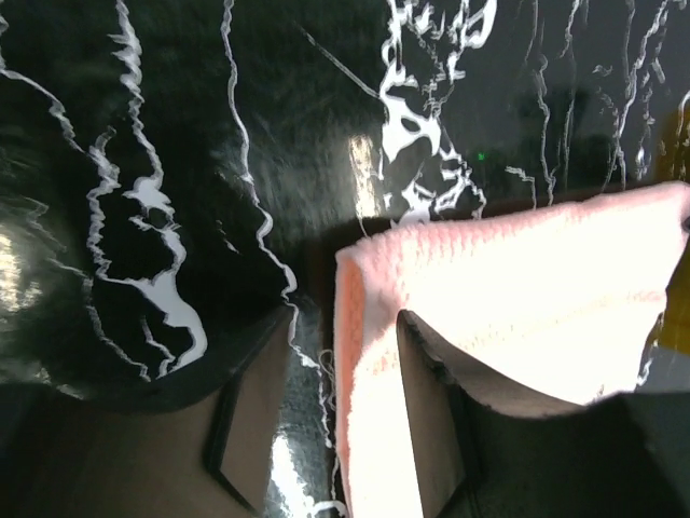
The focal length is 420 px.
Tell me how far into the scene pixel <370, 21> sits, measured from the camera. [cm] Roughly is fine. 14 cm
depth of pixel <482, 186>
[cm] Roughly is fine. 18 cm
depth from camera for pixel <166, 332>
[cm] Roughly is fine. 13 cm
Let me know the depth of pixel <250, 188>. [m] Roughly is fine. 0.13 m
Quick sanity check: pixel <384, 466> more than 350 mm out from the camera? no
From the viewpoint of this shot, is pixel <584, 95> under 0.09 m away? no
